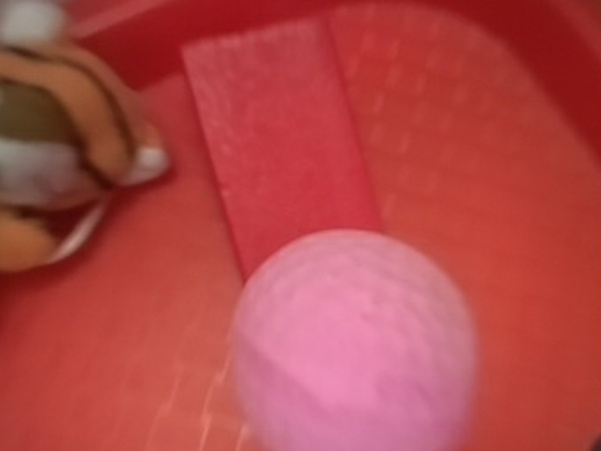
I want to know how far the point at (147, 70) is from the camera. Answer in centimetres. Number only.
13.3
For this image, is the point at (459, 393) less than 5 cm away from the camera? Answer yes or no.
no
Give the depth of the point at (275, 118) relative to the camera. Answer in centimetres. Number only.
11.7
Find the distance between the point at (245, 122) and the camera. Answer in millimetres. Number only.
117
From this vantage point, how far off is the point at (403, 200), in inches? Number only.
5.0
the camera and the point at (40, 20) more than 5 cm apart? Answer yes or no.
yes
